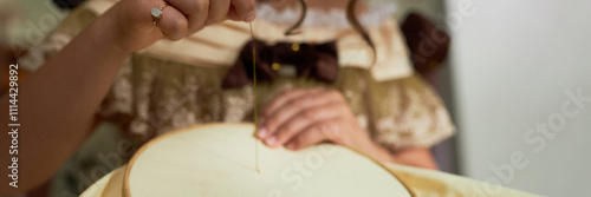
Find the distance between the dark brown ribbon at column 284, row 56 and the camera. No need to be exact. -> approx. 65 cm
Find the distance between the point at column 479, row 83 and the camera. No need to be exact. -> approx. 75 cm
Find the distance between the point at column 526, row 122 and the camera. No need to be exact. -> approx. 66 cm
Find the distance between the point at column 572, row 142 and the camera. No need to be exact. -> approx. 61 cm
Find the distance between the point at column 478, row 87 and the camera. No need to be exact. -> approx. 76 cm
